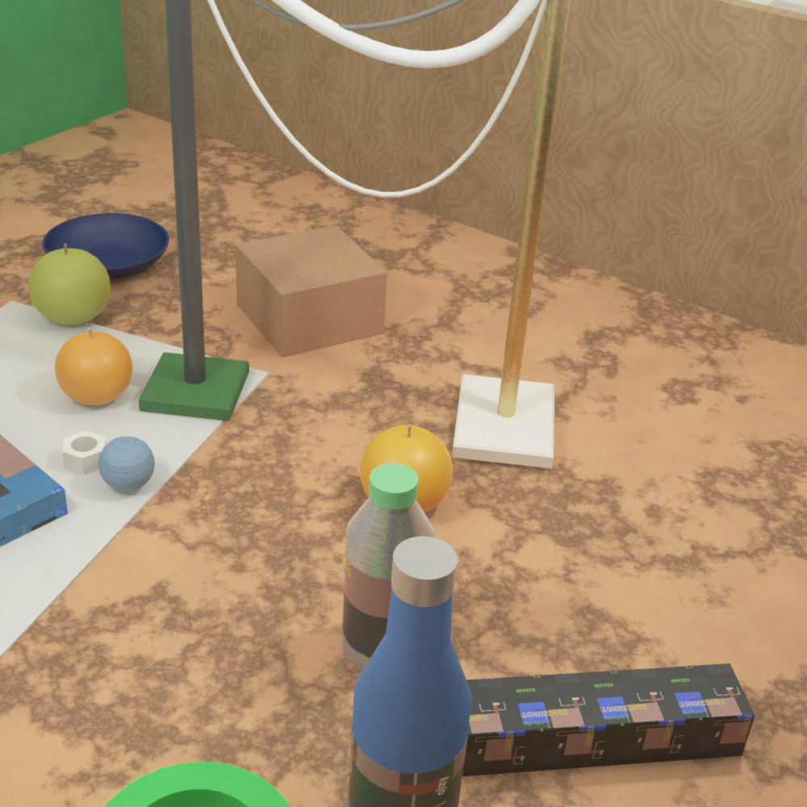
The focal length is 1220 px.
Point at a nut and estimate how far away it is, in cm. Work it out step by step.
Location: (82, 452)
Opposite edges: (75, 472), (88, 431)
Size in pixels = sqrt((88 - 75)**2 + (472 - 431)**2) = 43 px
Physical size ~ 3.6 cm
Distance = focal length * physical size / size in pixels = 1220 * 3.6 / 43 = 102.1 cm
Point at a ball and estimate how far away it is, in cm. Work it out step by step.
Location: (126, 463)
Opposite edges: (98, 463), (154, 463)
Size in pixels = 154 - 98 = 56 px
Physical size ~ 4.2 cm
Distance = focal length * physical size / size in pixels = 1220 * 4.2 / 56 = 91.5 cm
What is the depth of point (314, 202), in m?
1.406
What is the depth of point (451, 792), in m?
0.632
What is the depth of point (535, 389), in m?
1.079
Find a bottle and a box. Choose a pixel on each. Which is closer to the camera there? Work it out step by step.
Bottle: at (412, 692), depth ~ 58.7 cm
Box: at (605, 719), depth ~ 74.2 cm
Comparison: 58.7 < 74.2
Answer: bottle
